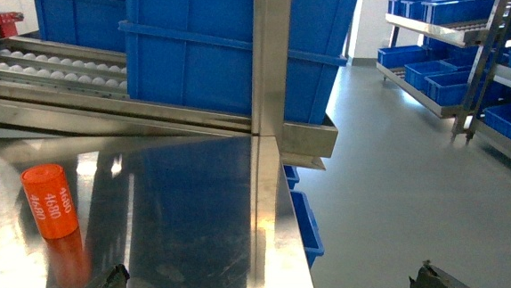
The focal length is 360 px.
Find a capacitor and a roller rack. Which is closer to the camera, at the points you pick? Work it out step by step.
Capacitor: at (51, 201), depth ≈ 42.1 cm
Roller rack: at (52, 66), depth ≈ 102.9 cm
Compare the depths: 42.1 < 102.9
Answer: capacitor
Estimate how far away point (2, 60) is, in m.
1.037
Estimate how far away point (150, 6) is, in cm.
71.6
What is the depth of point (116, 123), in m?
0.754
